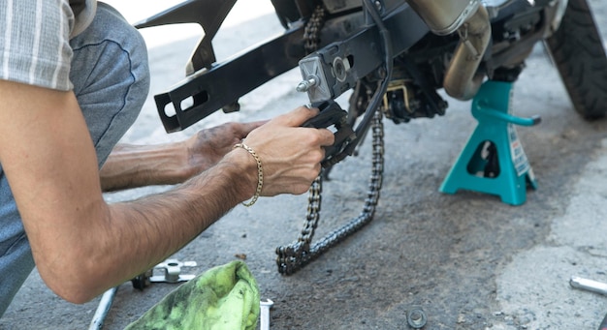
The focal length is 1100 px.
What's the depth to the teal jack stand in cm? Number only.
265
Actual length of the teal jack stand, please. Answer in cm. Number only.
27
